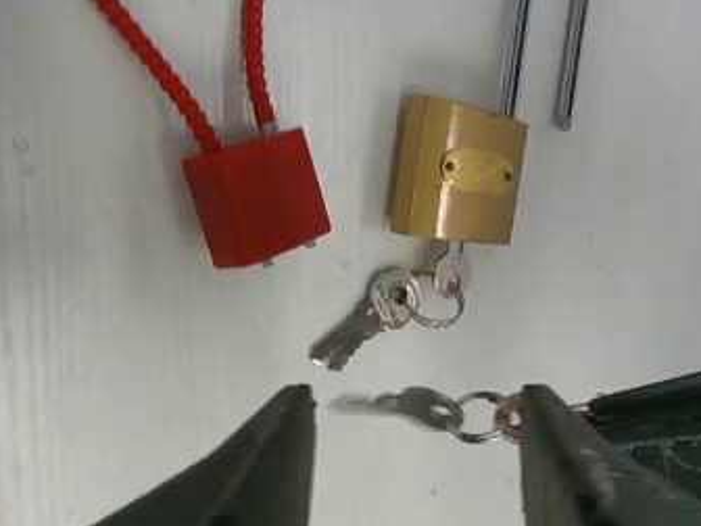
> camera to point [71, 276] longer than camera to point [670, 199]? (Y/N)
N
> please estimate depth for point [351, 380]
27.3 cm
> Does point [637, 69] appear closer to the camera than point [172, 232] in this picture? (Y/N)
N
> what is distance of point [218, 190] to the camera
20.9 cm
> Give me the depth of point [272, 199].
21.7 cm
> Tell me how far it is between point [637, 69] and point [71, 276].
26.4 cm
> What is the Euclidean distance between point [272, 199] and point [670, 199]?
25.5 cm
